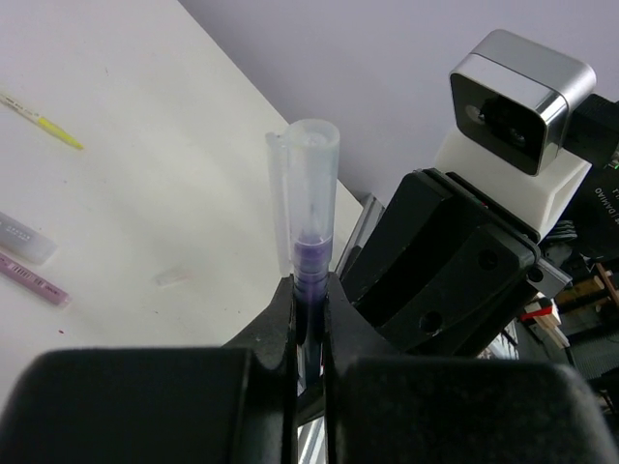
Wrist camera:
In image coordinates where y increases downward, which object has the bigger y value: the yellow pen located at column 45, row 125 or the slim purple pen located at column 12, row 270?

the slim purple pen

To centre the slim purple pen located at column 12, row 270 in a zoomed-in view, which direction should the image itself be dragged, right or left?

right

